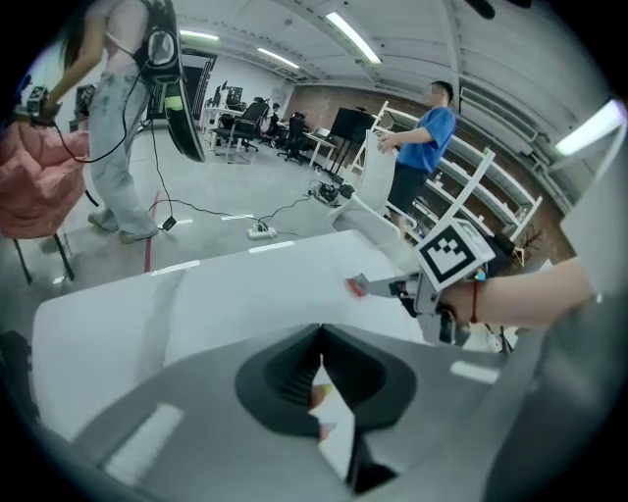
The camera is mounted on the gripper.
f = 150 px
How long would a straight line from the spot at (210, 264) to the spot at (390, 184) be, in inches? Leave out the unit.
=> 41.2
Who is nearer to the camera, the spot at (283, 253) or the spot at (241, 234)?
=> spot at (283, 253)
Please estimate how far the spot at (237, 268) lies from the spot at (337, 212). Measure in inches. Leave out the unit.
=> 23.4
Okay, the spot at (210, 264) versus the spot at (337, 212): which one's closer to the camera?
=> spot at (210, 264)
